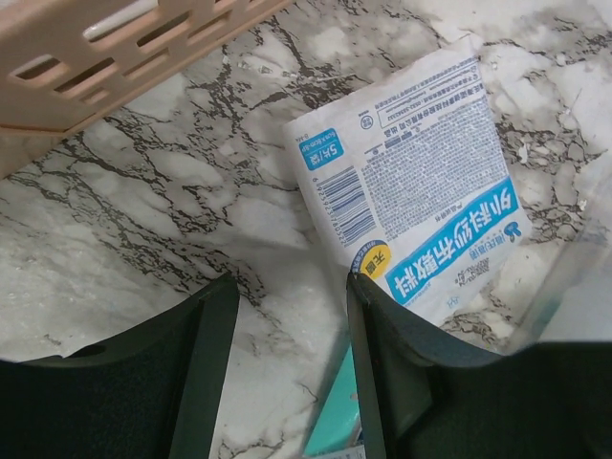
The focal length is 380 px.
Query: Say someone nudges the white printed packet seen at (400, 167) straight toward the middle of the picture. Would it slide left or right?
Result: left
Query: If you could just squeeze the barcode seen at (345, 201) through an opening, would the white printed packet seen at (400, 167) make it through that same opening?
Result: no
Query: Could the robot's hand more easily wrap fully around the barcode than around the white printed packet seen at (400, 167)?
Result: yes
